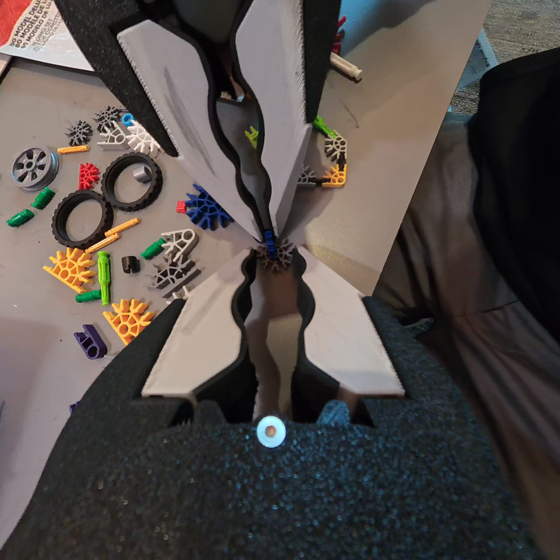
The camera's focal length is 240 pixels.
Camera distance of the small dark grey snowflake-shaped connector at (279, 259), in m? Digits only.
0.151
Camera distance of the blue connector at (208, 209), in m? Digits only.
0.159
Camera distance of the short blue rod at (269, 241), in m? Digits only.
0.144
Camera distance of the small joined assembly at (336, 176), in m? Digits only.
0.157
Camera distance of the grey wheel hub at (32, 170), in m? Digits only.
0.185
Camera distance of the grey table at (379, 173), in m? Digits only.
0.156
